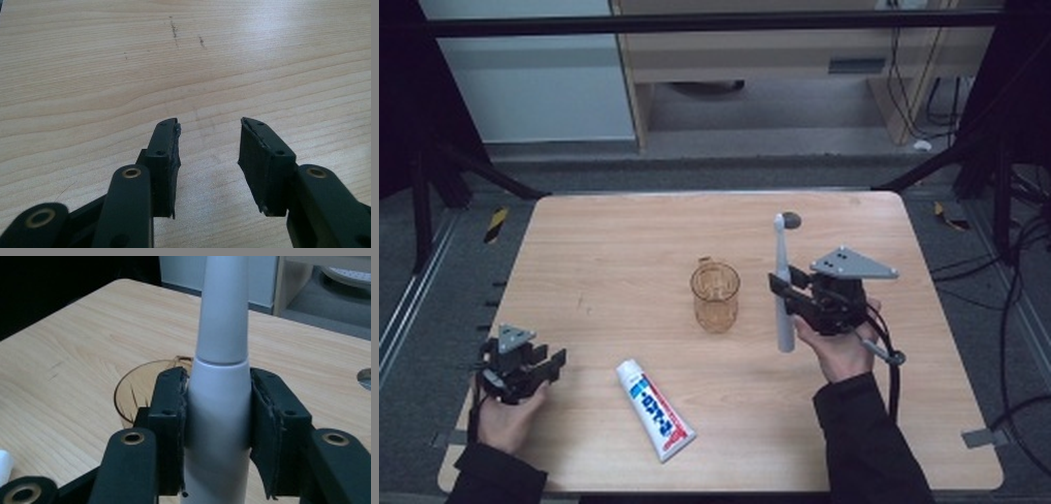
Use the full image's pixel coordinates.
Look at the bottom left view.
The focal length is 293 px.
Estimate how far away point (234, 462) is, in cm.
9.5
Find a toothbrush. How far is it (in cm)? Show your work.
Position in the image: (222, 380)
Endpoints: (192, 372), (249, 375)
Size in the image = sqrt((249 - 192)**2 + (375 - 372)**2) = 57 px
Physical size ~ 1.8 cm
Distance = focal length * physical size / size in the image = 293 * 1.8 / 57 = 9.3 cm
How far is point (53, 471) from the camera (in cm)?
30.2
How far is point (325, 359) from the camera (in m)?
0.40
